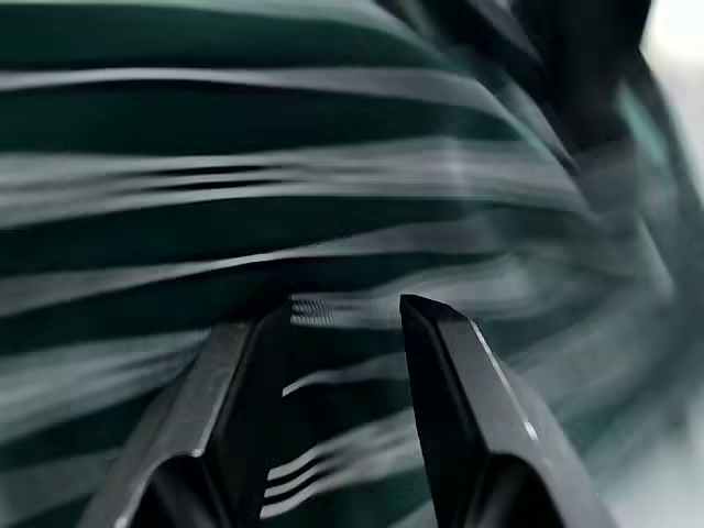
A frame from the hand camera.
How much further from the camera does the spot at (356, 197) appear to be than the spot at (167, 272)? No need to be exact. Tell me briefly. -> Approximately 2 centimeters.
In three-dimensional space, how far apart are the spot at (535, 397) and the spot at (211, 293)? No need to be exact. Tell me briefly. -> 8 centimeters
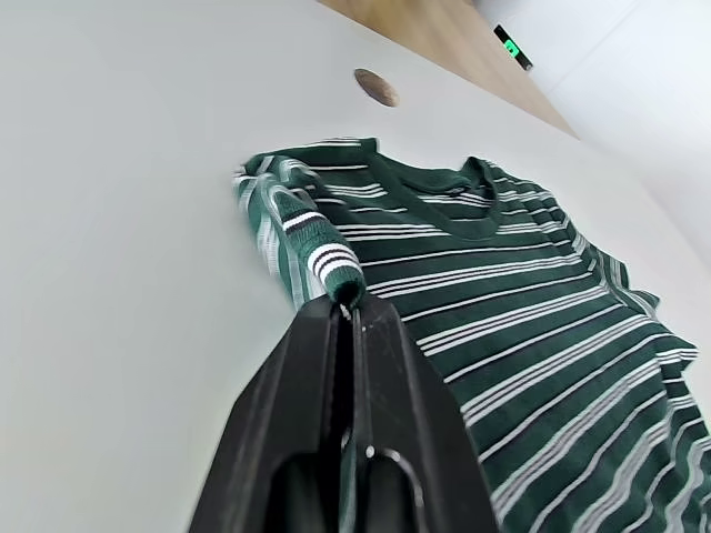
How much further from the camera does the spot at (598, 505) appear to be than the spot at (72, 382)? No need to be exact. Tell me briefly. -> Approximately 7 centimeters.
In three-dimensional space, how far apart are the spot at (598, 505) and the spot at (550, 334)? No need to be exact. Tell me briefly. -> 10 centimeters
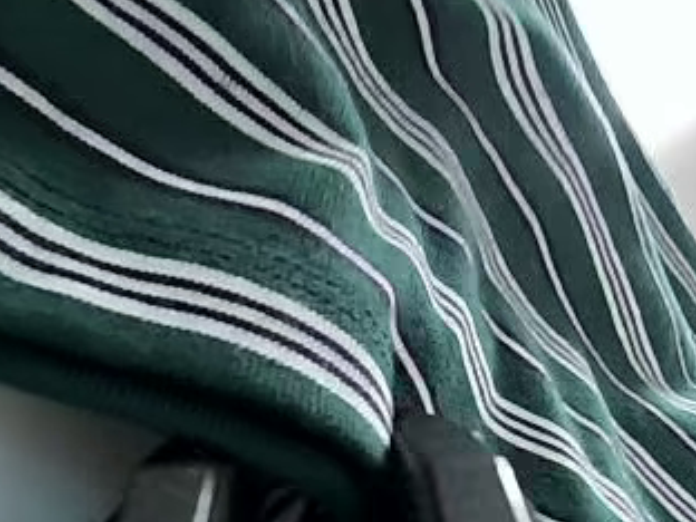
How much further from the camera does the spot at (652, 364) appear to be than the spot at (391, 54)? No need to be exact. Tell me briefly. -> Approximately 5 centimeters.
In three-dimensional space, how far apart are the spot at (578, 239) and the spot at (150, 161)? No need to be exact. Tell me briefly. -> 14 centimeters
